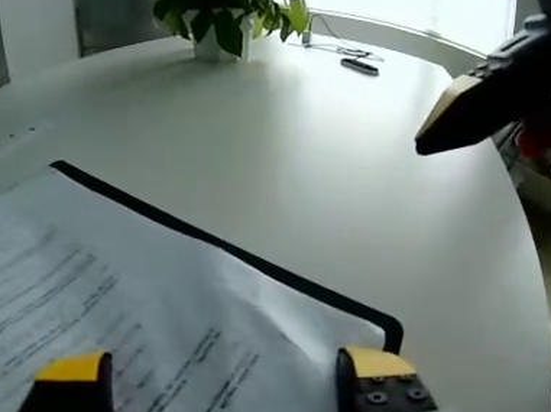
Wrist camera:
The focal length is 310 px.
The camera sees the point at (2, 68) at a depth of 1.557 m.
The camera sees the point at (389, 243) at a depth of 0.198 m.
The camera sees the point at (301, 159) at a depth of 0.277 m.
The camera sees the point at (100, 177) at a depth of 0.227 m.
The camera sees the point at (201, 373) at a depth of 0.106 m.
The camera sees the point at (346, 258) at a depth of 0.184 m.
